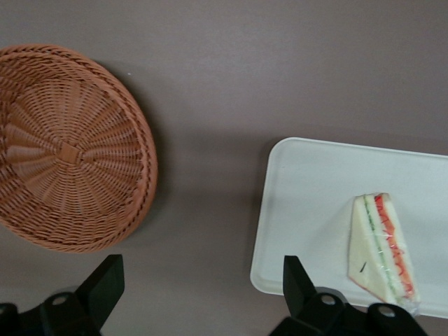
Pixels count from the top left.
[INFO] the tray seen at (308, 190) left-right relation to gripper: Right.
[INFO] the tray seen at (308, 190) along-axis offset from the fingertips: 0.246 meters.
